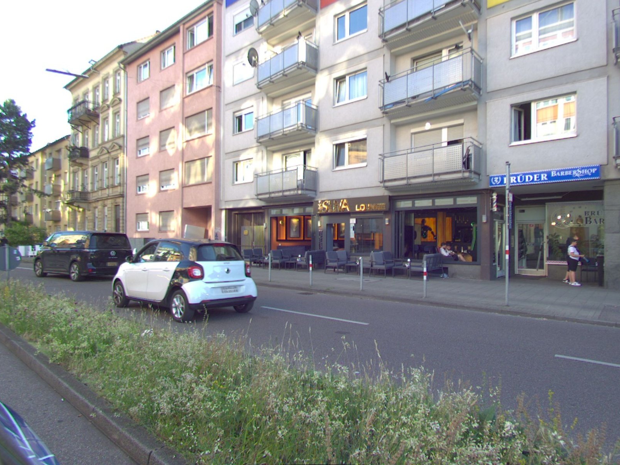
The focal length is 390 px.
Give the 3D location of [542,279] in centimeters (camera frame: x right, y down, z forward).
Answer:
(830, 163, 1354)

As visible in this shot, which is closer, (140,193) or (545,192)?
(545,192)

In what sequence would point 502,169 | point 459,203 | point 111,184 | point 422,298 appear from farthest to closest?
point 111,184, point 459,203, point 502,169, point 422,298

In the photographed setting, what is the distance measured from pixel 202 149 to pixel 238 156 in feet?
11.4

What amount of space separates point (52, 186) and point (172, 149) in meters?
23.6

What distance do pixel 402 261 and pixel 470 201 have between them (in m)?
3.40

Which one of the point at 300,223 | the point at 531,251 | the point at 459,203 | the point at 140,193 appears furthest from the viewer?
the point at 140,193

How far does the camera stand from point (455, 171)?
499 inches

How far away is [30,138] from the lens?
40.7 m

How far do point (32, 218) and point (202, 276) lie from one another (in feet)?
180

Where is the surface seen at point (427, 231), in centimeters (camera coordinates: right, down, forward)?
(652, -5, 2115)

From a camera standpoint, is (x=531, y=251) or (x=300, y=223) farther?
(x=300, y=223)

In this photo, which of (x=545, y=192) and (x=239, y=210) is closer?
(x=545, y=192)

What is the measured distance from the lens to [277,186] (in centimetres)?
1851

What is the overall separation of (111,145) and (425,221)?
2693cm

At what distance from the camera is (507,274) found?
582 inches

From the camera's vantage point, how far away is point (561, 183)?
38.8 feet

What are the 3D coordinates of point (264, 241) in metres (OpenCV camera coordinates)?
(-2.40, 0.45, 20.71)

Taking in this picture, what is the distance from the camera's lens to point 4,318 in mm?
6318

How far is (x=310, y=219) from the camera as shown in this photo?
22912mm

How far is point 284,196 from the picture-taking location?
18.3 meters

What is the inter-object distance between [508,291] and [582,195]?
560 cm

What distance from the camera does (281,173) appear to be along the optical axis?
18312mm
